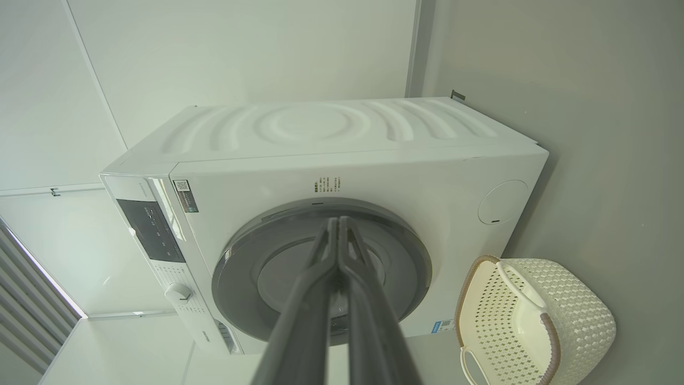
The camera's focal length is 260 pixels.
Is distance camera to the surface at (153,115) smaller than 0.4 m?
no

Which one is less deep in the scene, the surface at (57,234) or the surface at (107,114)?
the surface at (107,114)

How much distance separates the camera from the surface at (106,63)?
0.750 m

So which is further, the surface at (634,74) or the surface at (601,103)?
the surface at (601,103)

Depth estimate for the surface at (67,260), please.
1.096 m

